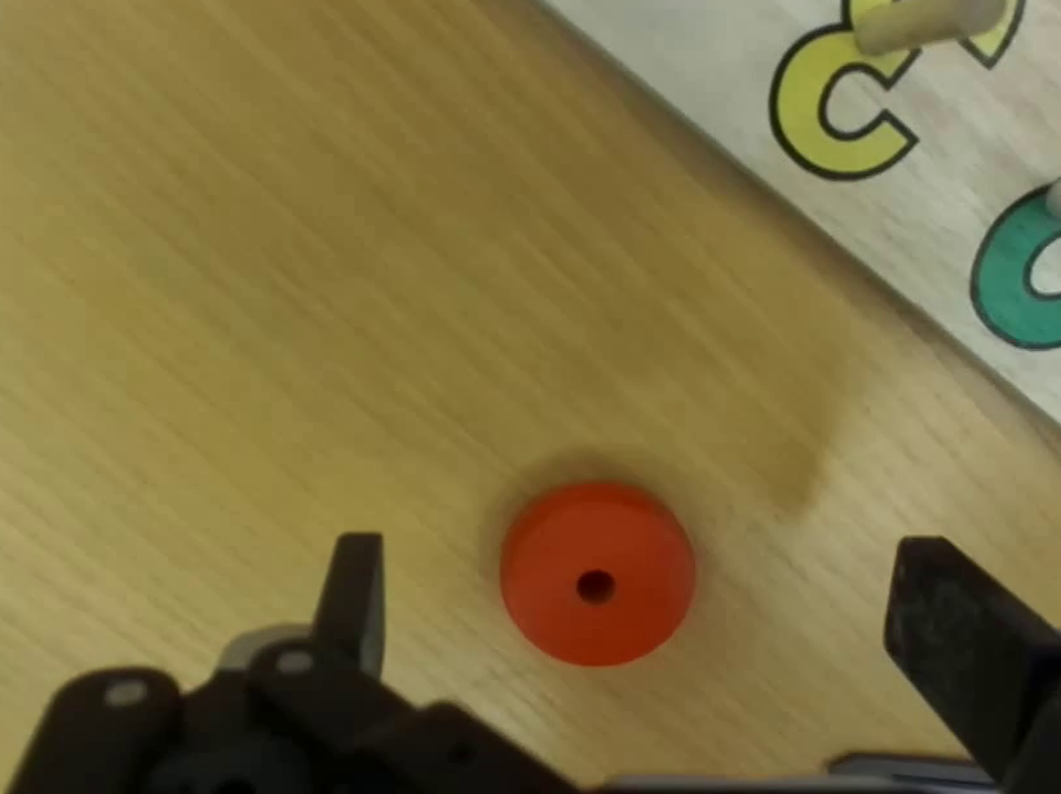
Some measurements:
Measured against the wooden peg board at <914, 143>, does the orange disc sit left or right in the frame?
Left.
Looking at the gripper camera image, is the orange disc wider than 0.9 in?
Yes.
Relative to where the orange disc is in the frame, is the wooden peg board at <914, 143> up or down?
Up.
